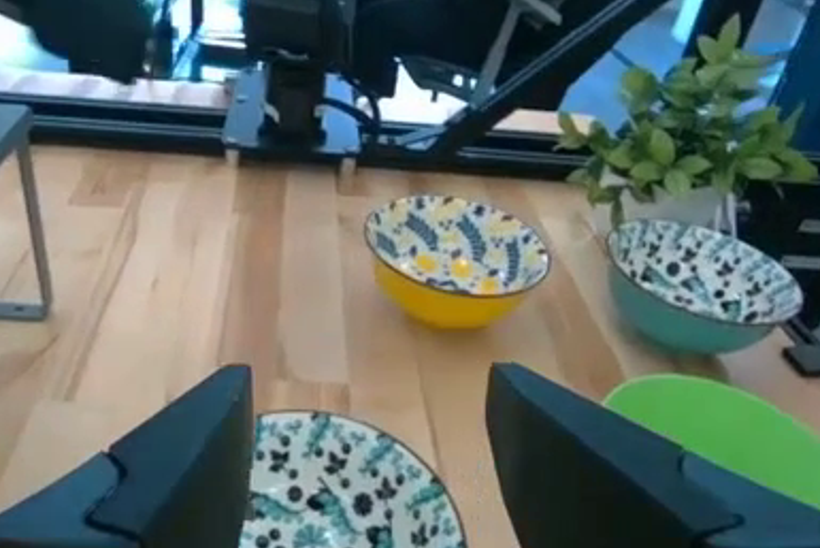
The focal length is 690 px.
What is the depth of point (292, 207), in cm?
57.3
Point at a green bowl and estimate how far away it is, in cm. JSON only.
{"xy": [720, 423], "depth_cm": 36.6}
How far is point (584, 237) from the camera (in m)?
0.573
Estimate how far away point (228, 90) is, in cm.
75.5
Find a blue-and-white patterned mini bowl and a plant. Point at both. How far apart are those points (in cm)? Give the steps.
Blue-and-white patterned mini bowl: at (701, 291), depth: about 48.3 cm
Plant: at (686, 146), depth: about 48.7 cm
Gap in the image plane: about 10.3 cm
Depth gap = 48.7 - 48.3 = 0.4 cm
Total distance = sqrt(gap in the image plane^2 + depth gap^2) = sqrt(10.3^2 + 0.4^2) = 10.3 cm
